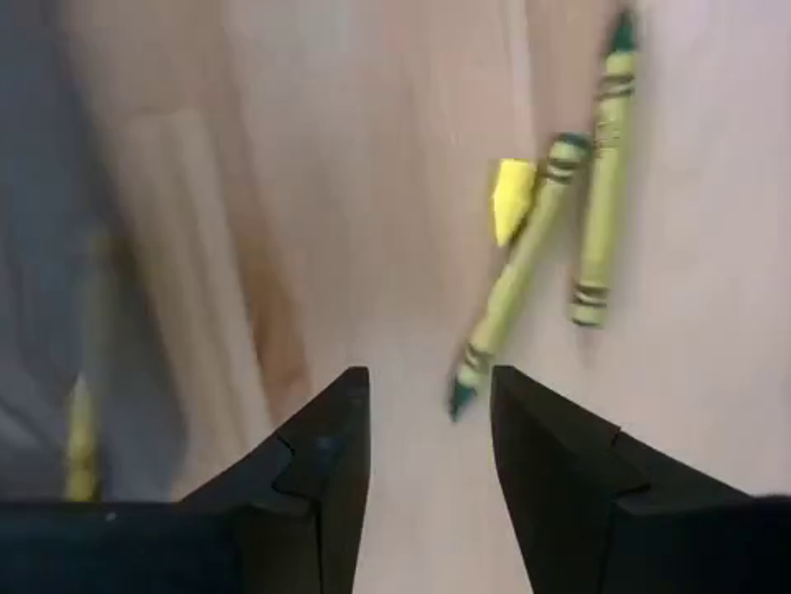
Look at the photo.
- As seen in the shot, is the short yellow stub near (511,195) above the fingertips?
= yes
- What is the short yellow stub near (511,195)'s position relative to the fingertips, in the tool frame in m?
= 0.026 to the right / 0.031 up / 0.059 forward
